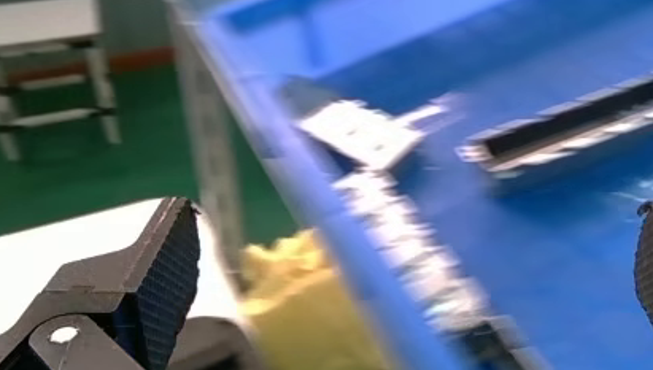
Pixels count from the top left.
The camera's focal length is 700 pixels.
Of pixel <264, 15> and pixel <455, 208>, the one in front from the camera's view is pixel <455, 208>.
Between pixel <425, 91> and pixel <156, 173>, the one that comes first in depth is pixel <425, 91>.
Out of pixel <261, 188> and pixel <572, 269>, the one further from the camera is pixel <261, 188>.
